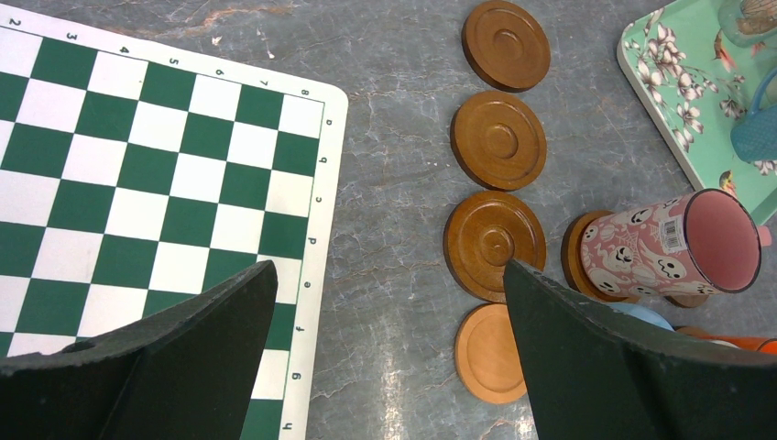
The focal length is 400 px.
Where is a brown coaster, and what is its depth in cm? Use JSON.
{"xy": [497, 133], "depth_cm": 41.8}
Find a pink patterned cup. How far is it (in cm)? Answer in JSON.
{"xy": [673, 247], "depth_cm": 31.4}
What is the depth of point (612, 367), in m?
0.077
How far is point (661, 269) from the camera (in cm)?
32.9
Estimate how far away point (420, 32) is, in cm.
42.0
